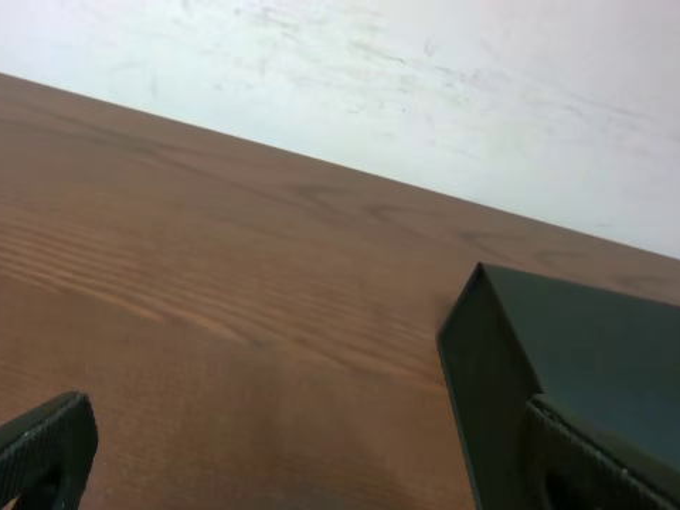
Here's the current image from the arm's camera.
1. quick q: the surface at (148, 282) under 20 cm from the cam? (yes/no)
No
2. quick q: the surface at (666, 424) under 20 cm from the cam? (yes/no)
No
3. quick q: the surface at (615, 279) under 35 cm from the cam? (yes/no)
No
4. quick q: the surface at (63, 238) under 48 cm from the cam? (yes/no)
Yes
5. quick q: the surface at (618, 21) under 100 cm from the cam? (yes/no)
Yes
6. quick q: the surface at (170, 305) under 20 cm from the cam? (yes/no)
No
